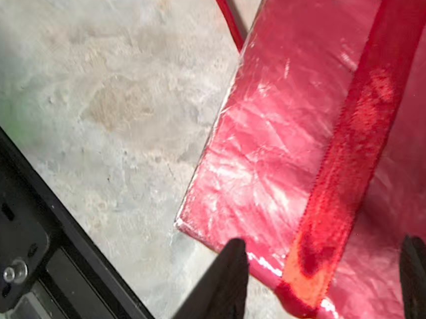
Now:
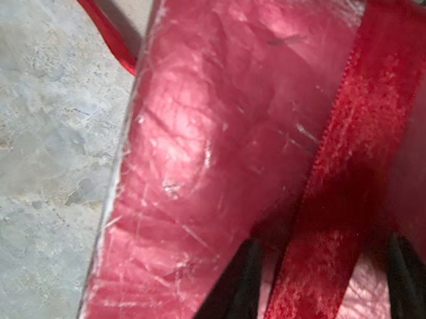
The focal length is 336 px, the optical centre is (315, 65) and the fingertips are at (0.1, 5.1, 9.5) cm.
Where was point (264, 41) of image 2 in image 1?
[327, 1]
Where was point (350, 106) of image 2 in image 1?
[376, 41]
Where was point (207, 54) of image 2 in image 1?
[295, 7]
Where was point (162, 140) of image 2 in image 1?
[259, 64]
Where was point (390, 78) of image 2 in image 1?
[404, 25]
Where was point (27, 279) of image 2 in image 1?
[138, 220]
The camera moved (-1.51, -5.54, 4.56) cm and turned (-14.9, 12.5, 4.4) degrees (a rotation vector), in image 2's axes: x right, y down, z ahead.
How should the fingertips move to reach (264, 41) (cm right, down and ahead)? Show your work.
In image 1: (327, 1)
Lens distortion: small
With the camera's turn undone = (327, 1) rotated by (14.9, -12.5, -4.4) degrees = (241, -97)
Parallax in y = -97 - 41 = -138 px
Pixels from centre = -97 - 65 = -162 px
Depth = (focal length * move down - pixels from centre * move ahead) / parallax = (336 * (-5.54) - (-162) * 4.56) / (-138) = (-1861.44 - (-738.72)) / (-138) = -1122.72 / (-138) = 8.1 cm
Right of the camera = (x - centre x) * depth / focal length = (264 - 315) * 8.1 / 336 = -1.2 cm
Down from the camera = (y - centre y) * depth / focal length = (41 - 65) * 8.1 / 336 = -0.6 cm
From the fingertips = (right, down, depth) - fingertips = (-1.2, -0.6, 8.1) - (0.1, 5.1, 9.5) = (-1.3, -5.7, -1.4) cm
If I closed now, would that point be between the fingertips? no
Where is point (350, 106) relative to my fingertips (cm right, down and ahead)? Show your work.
In image 1: (376, 41)
Lens distortion: small
With the camera's turn undone = (376, 41) rotated by (14.9, -12.5, -4.4) degrees = (297, -52)
Parallax in y = -52 - 106 = -158 px
Pixels from centre = -52 - 65 = -117 px
Depth = (focal length * move down - pixels from centre * move ahead) / parallax = (336 * (-5.54) - (-117) * 4.56) / (-158) = (-1861.44 - (-533.52)) / (-158) = -1327.92 / (-158) = 8.4 cm
Right of the camera = (x - centre x) * depth / focal length = (350 - 315) * 8.4 / 336 = 0.9 cm
Down from the camera = (y - centre y) * depth / focal length = (106 - 65) * 8.4 / 336 = 1.0 cm
From the fingertips = (right, down, depth) - fingertips = (0.9, 1.0, 8.4) - (0.1, 5.1, 9.5) = (0.8, -4.1, -1.1) cm
If I closed now, would that point be between the fingertips? no
